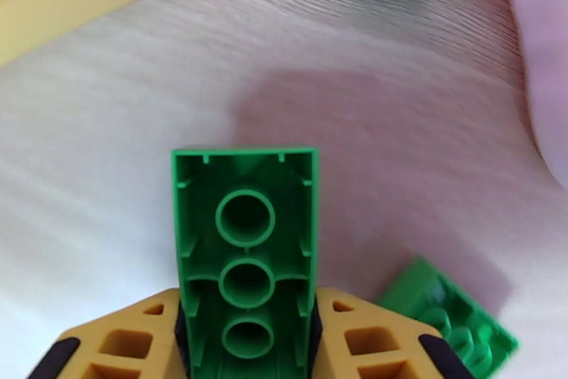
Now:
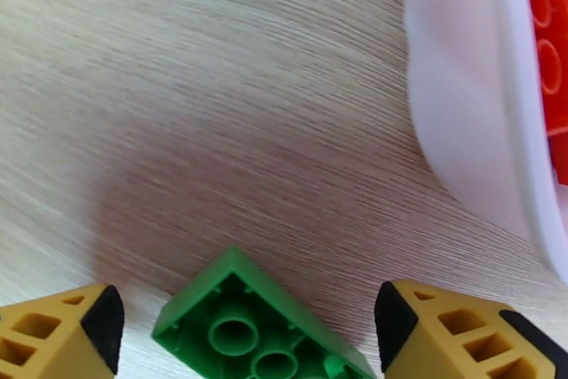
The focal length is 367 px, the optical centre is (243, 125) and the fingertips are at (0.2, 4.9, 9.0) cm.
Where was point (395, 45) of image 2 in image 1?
[515, 69]
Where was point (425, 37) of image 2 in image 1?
[552, 70]
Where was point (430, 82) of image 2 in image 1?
[557, 105]
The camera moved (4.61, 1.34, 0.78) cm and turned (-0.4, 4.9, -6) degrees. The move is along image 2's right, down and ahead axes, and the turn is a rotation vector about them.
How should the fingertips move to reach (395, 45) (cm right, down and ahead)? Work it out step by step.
Same point in image 1: (515, 69)
Lens distortion: too large to triangulate
Estimated depth ≈ 10.6 cm
Right of the camera ≈ 4.8 cm
Down from the camera ≈ -2.5 cm
Offset = (right, down, depth) − fingertips = (4.8, -2.5, 10.6) − (0.2, 4.9, 9.0) = (4.6, -7.4, 1.6) cm
Is that point where the fingertips would close? no
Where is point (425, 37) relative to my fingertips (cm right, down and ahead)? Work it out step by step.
Same point in image 1: (552, 70)
Lens distortion: too large to triangulate
Estimated depth ≈ 8.1 cm
Right of the camera ≈ 4.6 cm
Down from the camera ≈ -2.2 cm
Offset = (right, down, depth) − fingertips = (4.6, -2.2, 8.1) − (0.2, 4.9, 9.0) = (4.4, -7.1, -0.9) cm
Is that point where the fingertips would close? no
